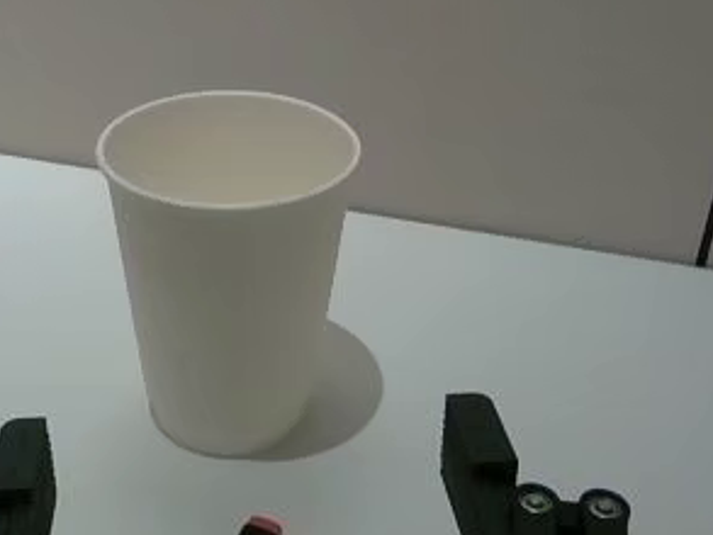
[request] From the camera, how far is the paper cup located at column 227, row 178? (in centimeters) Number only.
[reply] 36.1
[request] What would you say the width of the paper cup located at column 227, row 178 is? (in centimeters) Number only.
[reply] 7.0
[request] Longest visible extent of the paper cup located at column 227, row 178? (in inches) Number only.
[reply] 5.0
